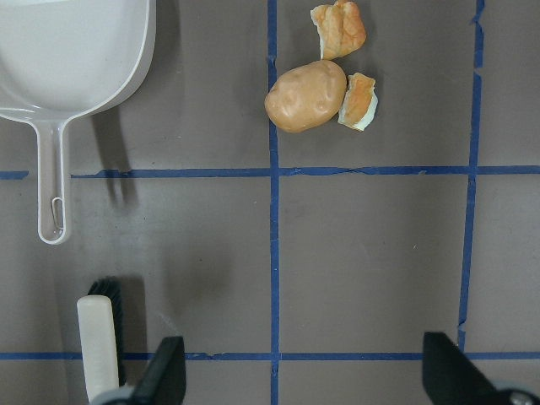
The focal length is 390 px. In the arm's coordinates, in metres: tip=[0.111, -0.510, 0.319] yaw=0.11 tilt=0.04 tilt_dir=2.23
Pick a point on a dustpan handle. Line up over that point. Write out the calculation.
Dustpan handle: pixel (53, 172)
Where the gripper would land: (287, 228)
Gap right in the image ≈ -0.240 m
Gap up in the image ≈ 0.075 m
Image right, in the arm's axes = (cos(yaw), sin(yaw)) = (cos(0.11), sin(0.11)) = (0.994, 0.110)
Image up, in the arm's axes = (-sin(yaw), cos(yaw)) = (-0.110, 0.994)
Move = gap right × image right + gap up × image up = -0.240 × (0.994, 0.110) + 0.075 × (-0.110, 0.994) = (-0.247, 0.048) m
Target = tip + move = (0.111, -0.510) + (-0.247, 0.048) = (-0.136, -0.462) m
Length of the move = √((-0.247)² + 0.048²) = 0.252 m
Lined up before moving (within 0.02 m)? 0.252 ≥ 0.02, so no
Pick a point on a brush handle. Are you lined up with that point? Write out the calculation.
Brush handle: pixel (94, 308)
Where the gripper would land: (287, 228)
Gap right in the image ≈ -0.221 m
Gap up in the image ≈ -0.080 m
Image right, in the arm's axes = (cos(yaw), sin(yaw)) = (cos(0.11), sin(0.11)) = (0.994, 0.110)
Image up, in the arm's axes = (-sin(yaw), cos(yaw)) = (-0.110, 0.994)
Move = gap right × image right + gap up × image up = -0.221 × (0.994, 0.110) + (-0.080) × (-0.110, 0.994) = (-0.211, -0.104) m
Target = tip + move = (0.111, -0.510) + (-0.211, -0.104) = (-0.100, -0.614) m
Length of the move = √((-0.211)² + (-0.104)²) = 0.235 m
Lined up (within 0.02 m)? 0.235 ≥ 0.02, so no
